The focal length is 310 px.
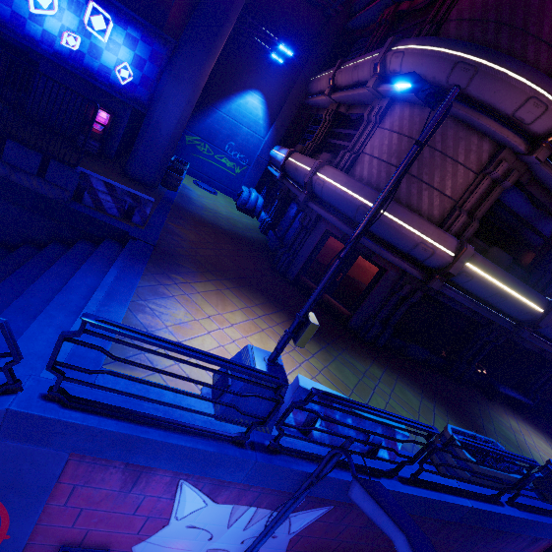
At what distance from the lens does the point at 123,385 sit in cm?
472

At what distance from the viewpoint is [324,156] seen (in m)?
14.4

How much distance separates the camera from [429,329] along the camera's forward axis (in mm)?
12976

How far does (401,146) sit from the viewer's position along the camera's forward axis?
34.5 ft

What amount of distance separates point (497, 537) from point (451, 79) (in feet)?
39.5

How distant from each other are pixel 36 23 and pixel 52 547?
15974 mm

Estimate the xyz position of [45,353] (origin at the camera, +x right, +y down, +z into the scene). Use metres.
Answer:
(-3.62, 1.21, 4.92)

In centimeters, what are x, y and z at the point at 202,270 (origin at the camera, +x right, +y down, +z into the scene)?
(-227, -20, 959)

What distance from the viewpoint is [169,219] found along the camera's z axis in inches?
463

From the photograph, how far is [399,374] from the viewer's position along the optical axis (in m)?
11.0

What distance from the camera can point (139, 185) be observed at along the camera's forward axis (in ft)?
43.6

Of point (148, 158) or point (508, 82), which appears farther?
point (148, 158)

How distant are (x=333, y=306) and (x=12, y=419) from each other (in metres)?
10.5

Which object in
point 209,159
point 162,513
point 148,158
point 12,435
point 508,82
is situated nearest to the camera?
point 12,435

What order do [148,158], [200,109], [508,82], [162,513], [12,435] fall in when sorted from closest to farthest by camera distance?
[12,435]
[162,513]
[508,82]
[148,158]
[200,109]

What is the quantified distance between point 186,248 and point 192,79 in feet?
24.4

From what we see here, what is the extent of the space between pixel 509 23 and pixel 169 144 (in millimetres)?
12233

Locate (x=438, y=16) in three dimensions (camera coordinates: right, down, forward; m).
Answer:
(5.44, -8.74, 10.36)

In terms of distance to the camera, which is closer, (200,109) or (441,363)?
(441,363)

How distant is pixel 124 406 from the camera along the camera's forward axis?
13.4ft

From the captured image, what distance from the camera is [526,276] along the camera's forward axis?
40.8 ft

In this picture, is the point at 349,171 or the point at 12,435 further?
the point at 349,171

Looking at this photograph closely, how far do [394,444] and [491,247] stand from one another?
8701 mm
